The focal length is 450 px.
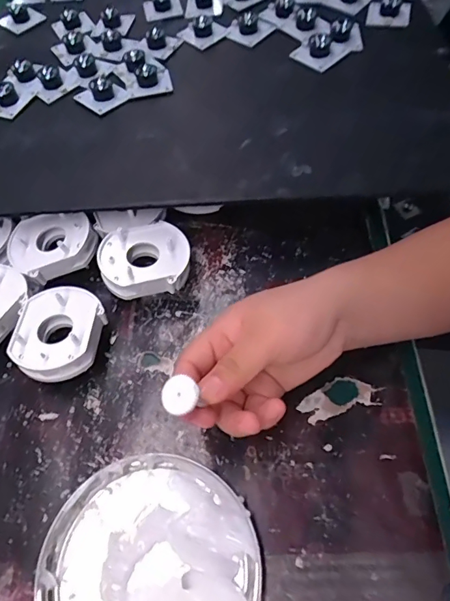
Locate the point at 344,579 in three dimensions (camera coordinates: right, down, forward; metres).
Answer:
(0.070, 0.162, 0.264)

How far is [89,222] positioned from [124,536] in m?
0.235

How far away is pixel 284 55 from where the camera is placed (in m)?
0.463

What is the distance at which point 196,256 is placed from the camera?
15.42 inches

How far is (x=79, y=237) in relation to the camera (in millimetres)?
363

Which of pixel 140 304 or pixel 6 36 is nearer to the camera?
pixel 140 304

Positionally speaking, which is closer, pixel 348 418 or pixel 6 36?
pixel 348 418

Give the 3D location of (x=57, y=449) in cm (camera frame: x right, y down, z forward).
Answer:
(-11.7, 10.4, 31.3)

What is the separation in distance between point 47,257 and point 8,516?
0.187 meters

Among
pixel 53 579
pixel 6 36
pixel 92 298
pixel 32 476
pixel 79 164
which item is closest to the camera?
pixel 53 579

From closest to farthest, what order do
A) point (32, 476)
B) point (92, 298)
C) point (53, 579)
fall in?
point (53, 579) < point (32, 476) < point (92, 298)

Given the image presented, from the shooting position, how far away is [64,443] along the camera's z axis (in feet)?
1.033

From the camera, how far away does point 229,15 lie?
0.509 meters

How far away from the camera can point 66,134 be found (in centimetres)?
40.6

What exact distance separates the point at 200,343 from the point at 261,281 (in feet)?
0.396

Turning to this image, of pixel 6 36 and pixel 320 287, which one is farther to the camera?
pixel 6 36

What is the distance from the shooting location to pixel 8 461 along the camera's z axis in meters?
0.310

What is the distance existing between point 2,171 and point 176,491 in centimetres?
29.5

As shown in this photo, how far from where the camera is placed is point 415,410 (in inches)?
12.20

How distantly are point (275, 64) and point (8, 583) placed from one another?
48.6 centimetres

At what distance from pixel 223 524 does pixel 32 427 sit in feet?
0.496

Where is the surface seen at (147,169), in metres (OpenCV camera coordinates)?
(-0.064, -0.108, 0.369)

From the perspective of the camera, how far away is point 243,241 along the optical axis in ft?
1.296
